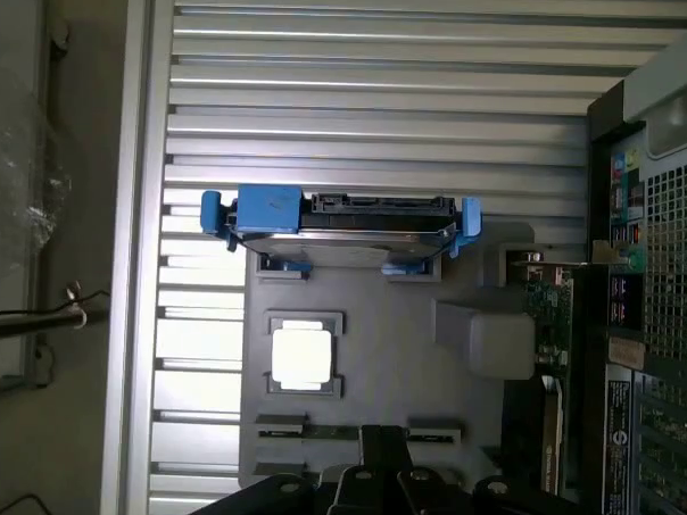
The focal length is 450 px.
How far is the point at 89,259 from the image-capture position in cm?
118.6

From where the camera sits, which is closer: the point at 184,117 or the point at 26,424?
the point at 184,117

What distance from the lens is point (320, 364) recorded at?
1.031 ft

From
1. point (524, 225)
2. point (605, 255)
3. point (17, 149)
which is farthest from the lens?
point (17, 149)

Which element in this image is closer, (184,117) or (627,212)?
(627,212)

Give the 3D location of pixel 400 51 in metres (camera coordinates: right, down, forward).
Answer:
(0.045, -0.161, 0.351)

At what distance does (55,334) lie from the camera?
1.186 meters

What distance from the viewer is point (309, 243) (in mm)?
207

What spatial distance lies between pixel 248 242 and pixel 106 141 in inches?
47.43

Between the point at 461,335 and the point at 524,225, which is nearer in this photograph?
the point at 461,335

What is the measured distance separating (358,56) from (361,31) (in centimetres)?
2.1

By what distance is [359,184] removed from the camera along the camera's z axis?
345 millimetres

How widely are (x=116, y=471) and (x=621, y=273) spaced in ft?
1.294

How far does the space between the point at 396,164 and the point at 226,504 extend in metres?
0.290

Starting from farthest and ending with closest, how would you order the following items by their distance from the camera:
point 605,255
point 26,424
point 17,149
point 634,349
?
point 26,424 > point 17,149 > point 634,349 > point 605,255

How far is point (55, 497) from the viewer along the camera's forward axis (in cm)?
115.8

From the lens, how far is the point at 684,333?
0.249m

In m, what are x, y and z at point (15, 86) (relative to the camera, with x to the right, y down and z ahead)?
(-0.783, -0.407, 1.069)

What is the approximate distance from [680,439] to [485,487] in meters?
0.243

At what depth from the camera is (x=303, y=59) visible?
13.96 inches

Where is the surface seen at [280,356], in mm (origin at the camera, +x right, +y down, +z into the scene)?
(-45, 70, 316)

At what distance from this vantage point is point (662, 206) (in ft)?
0.876
